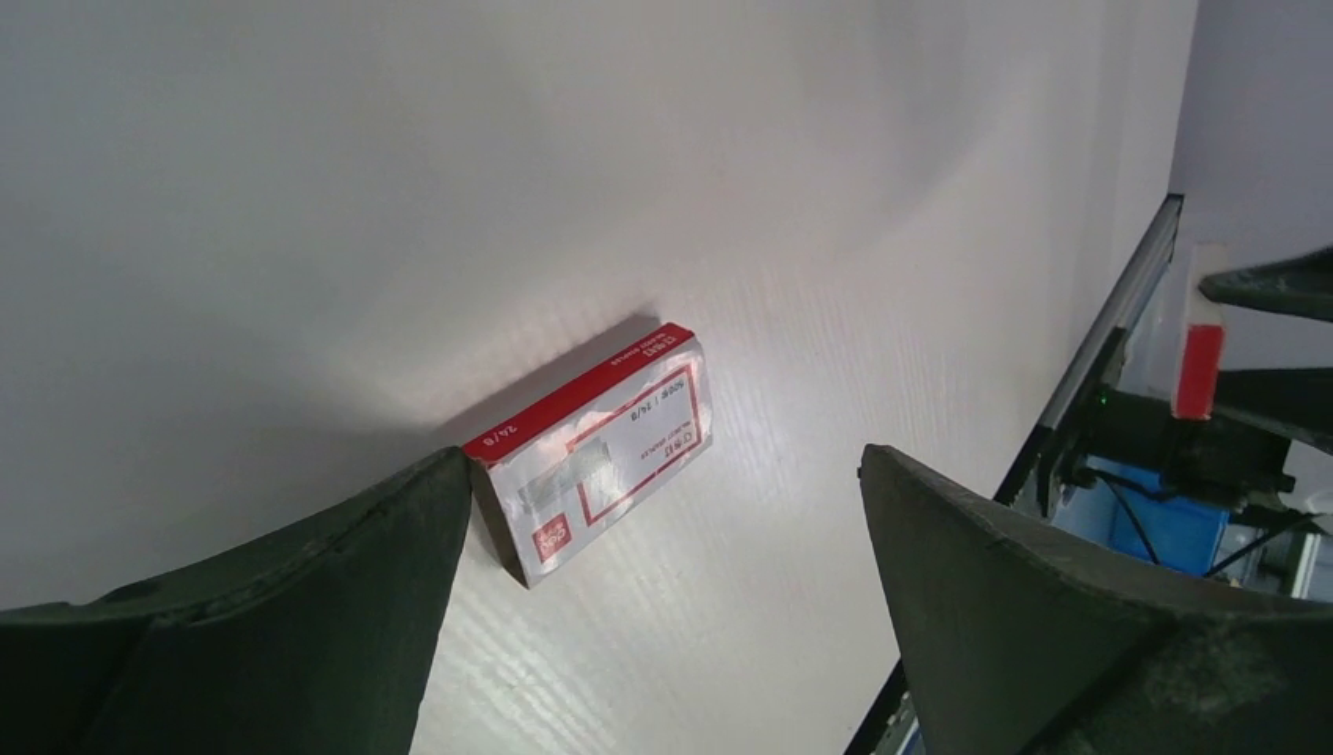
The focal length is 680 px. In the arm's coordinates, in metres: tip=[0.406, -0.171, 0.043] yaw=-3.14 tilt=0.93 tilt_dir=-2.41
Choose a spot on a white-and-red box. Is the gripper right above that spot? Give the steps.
White-and-red box: at (590, 449)
Where the gripper would land: (604, 437)
Error right in the image: about -0.004 m
Error up in the image: about -0.002 m
Image right, in the arm's axes = (cos(yaw), sin(yaw)) = (cos(-3.14), sin(-3.14)) = (-1.000, -0.002)
Image up, in the arm's axes = (-sin(yaw), cos(yaw)) = (0.002, -1.000)
Move = error right * image right + error up * image up = -0.004 * (-1.000, -0.002) + (-0.002) * (0.002, -1.000) = (0.004, 0.002) m
Goal = tip + move = (0.406, -0.171) + (0.004, 0.002) = (0.410, -0.169) m
Distance to move = sqrt(0.004^2 + 0.002^2) = 0.004 m
Lined up (within 0.02 m)? 0.004 < 0.02, so yes
